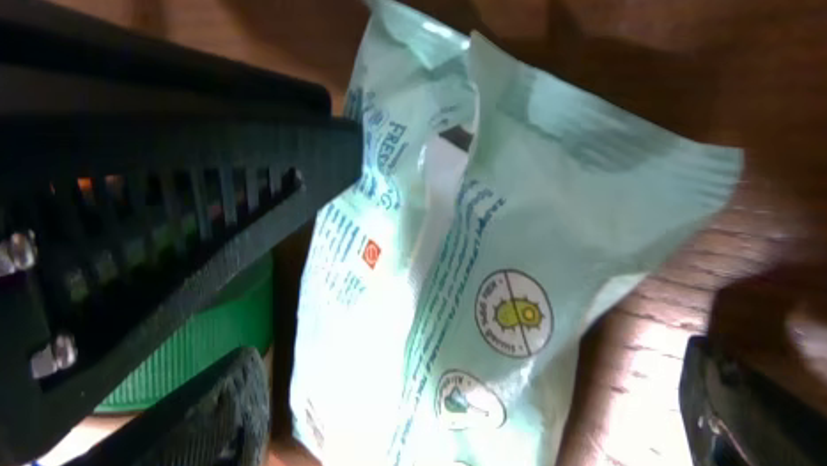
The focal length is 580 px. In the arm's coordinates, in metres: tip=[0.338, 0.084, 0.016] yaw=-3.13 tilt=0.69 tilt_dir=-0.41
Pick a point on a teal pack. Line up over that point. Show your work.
Teal pack: pixel (470, 266)
Spot straight below the gripper: (489, 373)
Gap right in the picture ~ -0.005 m
Gap up in the picture ~ 0.018 m
Picture right, in the arm's axes = (cos(yaw), sin(yaw)) = (cos(-3.13), sin(-3.13)) = (-1.000, -0.012)
Picture up, in the arm's axes = (-sin(yaw), cos(yaw)) = (0.012, -1.000)
Move = gap right * picture right + gap up * picture up = -0.005 * (-1.000, -0.012) + 0.018 * (0.012, -1.000) = (0.005, -0.018) m
New position = tip + move = (0.338, 0.084) + (0.005, -0.018) = (0.343, 0.066) m
Distance to move = sqrt(0.005**2 + (-0.018)**2) = 0.019 m
Lined up to begin with (within 0.02 m)? 0.019 < 0.02, so yes
